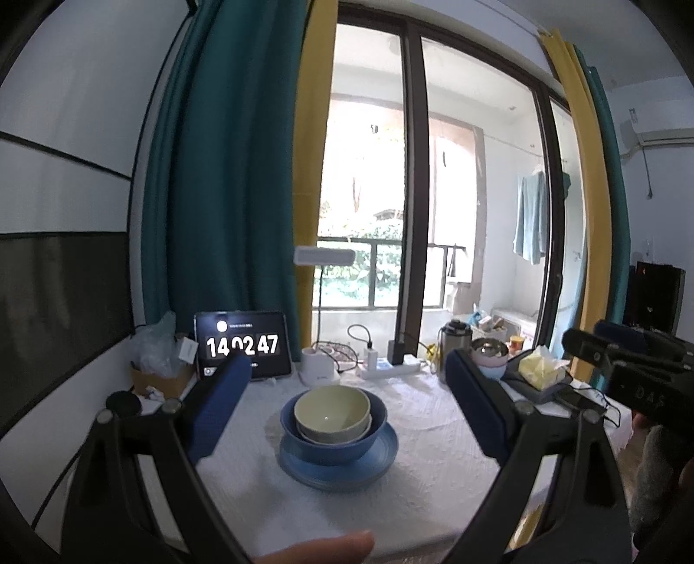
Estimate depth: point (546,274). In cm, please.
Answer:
106.7
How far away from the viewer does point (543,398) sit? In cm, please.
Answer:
47.6
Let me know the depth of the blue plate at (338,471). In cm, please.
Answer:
32.4
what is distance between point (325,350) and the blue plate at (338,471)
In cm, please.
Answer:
40.5
